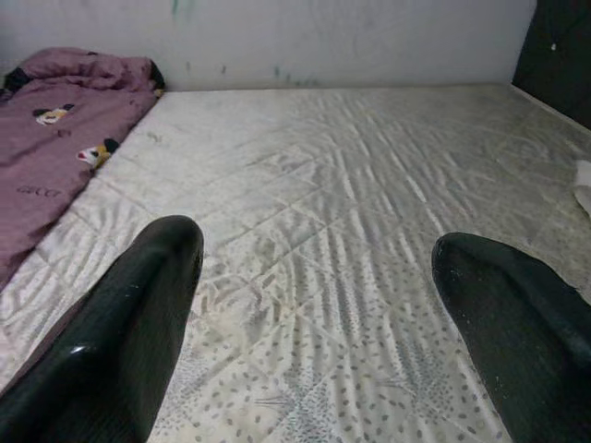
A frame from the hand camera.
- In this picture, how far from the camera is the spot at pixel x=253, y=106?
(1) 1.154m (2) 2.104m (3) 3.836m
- (1)
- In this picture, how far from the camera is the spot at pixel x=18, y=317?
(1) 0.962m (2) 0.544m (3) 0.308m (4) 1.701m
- (2)
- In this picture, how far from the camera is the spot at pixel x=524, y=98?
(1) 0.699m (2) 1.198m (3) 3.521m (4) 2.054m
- (2)
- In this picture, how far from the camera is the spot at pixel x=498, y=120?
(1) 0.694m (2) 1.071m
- (2)
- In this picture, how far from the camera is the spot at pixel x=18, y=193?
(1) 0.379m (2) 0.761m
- (2)
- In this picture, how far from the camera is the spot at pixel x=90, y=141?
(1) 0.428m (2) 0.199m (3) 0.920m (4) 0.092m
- (3)
